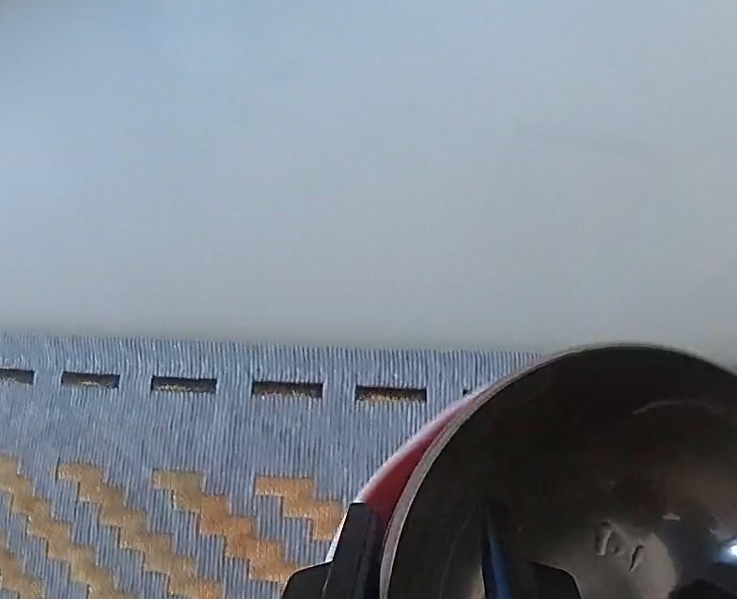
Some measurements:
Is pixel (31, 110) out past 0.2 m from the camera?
yes

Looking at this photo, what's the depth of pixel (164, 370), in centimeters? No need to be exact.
around 21 cm

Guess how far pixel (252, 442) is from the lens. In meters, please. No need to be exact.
around 0.20 m

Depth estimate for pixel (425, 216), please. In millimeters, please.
around 250 mm

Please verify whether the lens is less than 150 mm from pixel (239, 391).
no

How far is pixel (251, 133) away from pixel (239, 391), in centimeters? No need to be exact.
around 13 cm

